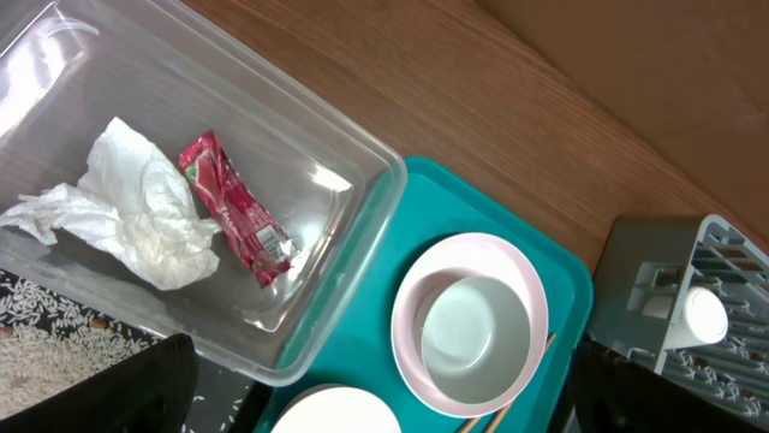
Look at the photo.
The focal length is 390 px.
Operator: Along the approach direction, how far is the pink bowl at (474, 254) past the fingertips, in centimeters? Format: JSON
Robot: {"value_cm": 28.7}
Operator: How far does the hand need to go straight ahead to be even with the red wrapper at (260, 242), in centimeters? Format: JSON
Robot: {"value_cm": 22.3}
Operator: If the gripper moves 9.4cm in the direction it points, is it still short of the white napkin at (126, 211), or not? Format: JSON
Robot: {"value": true}
